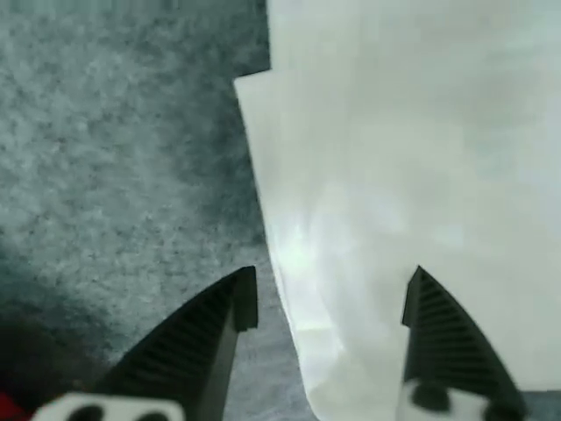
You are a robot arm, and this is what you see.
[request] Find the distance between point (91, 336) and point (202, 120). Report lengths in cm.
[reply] 9.4 centimetres
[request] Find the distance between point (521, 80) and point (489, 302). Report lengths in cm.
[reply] 8.2 centimetres
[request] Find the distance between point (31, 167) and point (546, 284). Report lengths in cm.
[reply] 18.2 centimetres
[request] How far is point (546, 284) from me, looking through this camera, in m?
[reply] 0.150 metres
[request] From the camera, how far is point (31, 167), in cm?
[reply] 11.9 centimetres
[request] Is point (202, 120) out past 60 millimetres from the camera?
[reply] Yes
